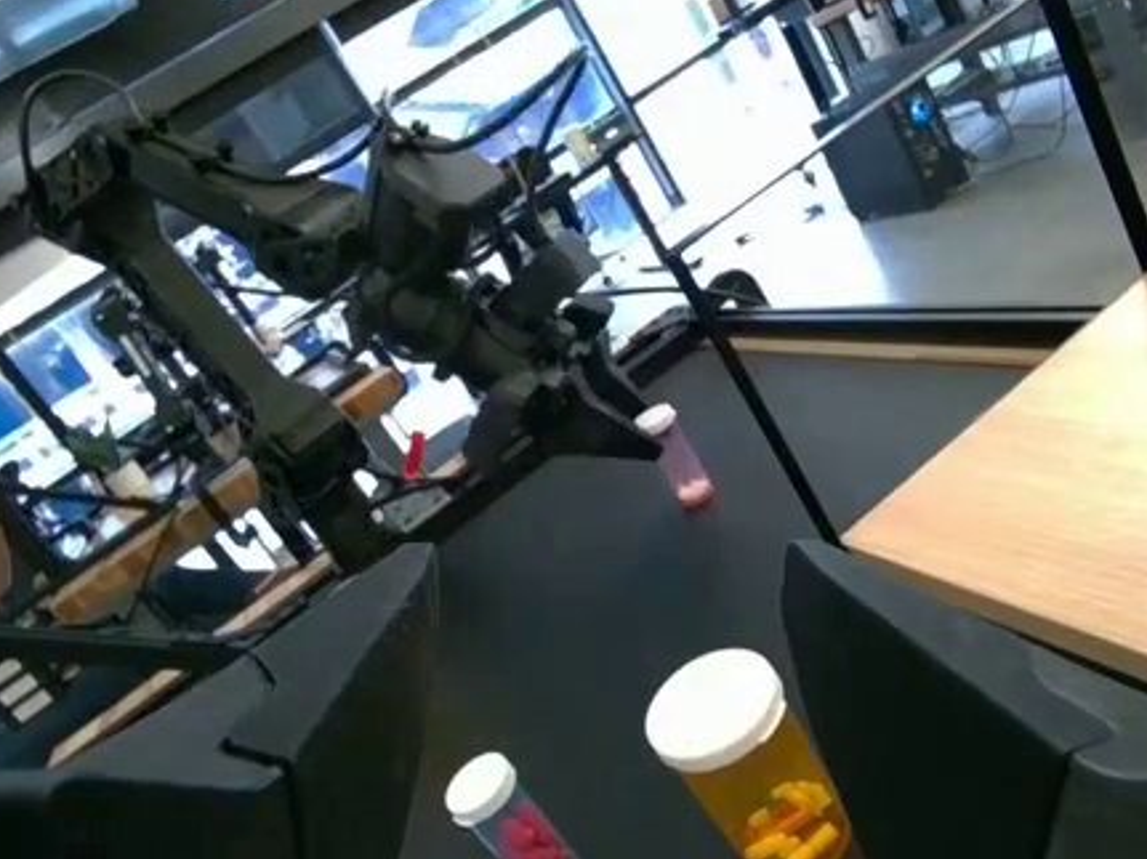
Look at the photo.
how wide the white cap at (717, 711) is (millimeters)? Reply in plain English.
Width-wise, the white cap at (717, 711) comes in at 43 millimeters.
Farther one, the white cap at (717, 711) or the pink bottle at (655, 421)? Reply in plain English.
Of the white cap at (717, 711) and the pink bottle at (655, 421), the more remote from the camera is the pink bottle.
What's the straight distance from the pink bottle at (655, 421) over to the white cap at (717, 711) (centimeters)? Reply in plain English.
The vector from the pink bottle at (655, 421) to the white cap at (717, 711) has a length of 27.5 centimeters.
